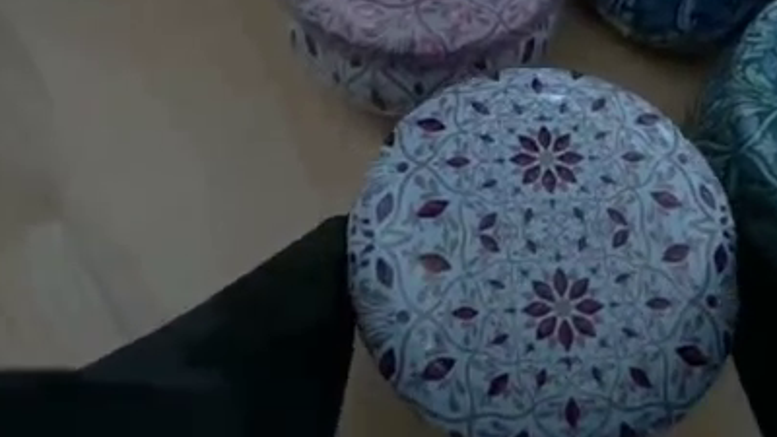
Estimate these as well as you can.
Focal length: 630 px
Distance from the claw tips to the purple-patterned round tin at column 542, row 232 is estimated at 22mm.
